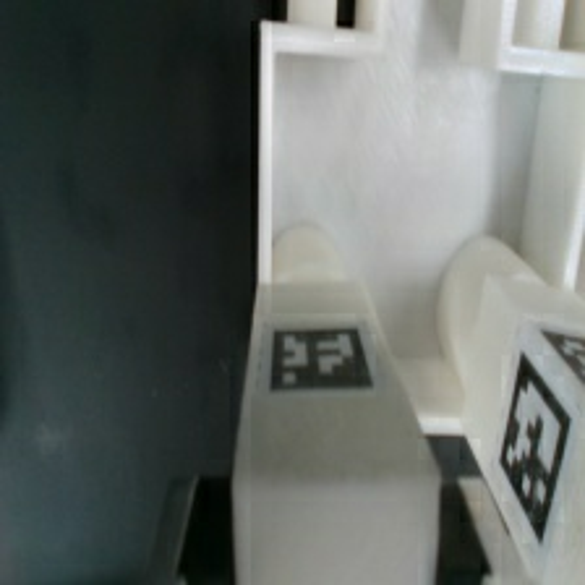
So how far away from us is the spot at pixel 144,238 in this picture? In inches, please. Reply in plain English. From where the picture was taken, the spot at pixel 144,238 is about 6 inches away.
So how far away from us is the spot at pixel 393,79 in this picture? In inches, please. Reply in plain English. From where the picture was taken, the spot at pixel 393,79 is about 6 inches away.
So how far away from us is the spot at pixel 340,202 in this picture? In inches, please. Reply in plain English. From where the picture was taken, the spot at pixel 340,202 is about 6 inches away.
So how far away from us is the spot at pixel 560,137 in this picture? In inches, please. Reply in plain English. From where the picture was taken, the spot at pixel 560,137 is about 5 inches away.
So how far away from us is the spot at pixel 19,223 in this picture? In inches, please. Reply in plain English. From where the picture was taken, the spot at pixel 19,223 is about 6 inches away.
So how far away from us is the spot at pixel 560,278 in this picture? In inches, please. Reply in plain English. From where the picture was taken, the spot at pixel 560,278 is about 6 inches away.
